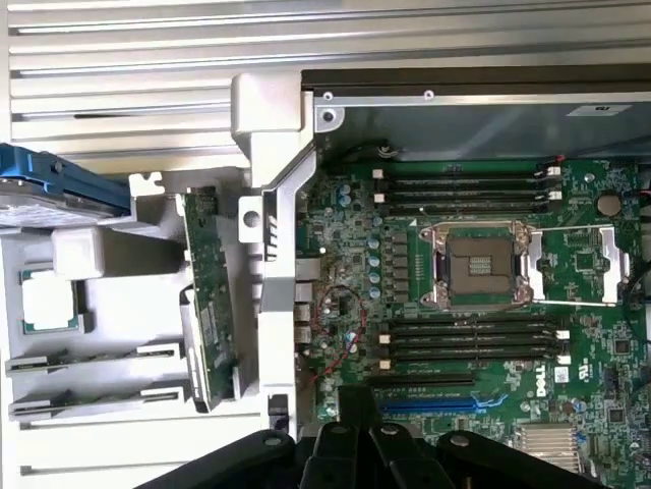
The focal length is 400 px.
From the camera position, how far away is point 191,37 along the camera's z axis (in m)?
0.372

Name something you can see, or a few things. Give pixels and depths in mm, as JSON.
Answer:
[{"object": "ram", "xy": [112, 358], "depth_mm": 339}]

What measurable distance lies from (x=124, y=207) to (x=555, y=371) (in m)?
0.385

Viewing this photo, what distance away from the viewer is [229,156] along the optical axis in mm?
368

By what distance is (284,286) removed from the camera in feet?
0.673

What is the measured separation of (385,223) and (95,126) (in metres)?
0.282

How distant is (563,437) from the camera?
335 millimetres

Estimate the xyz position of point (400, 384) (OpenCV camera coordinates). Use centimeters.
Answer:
(6.4, 11.5, 33.9)

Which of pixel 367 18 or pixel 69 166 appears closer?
pixel 69 166

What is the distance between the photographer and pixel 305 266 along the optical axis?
316 millimetres

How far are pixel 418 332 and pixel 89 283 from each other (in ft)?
0.960

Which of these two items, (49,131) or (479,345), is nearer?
(479,345)

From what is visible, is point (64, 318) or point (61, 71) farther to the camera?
point (61, 71)

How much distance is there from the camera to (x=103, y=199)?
0.288 meters

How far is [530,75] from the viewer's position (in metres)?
0.200

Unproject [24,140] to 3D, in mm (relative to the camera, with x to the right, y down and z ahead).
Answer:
(-279, -102, 369)

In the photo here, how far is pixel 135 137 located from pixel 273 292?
0.843 ft

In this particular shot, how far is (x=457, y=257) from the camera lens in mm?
346
